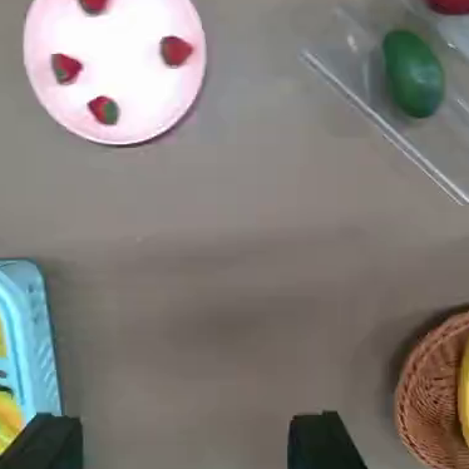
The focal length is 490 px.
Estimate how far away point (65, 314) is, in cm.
62.8
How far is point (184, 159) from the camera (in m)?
0.590
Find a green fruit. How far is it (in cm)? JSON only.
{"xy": [415, 77], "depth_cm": 50.0}
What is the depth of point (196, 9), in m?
0.551
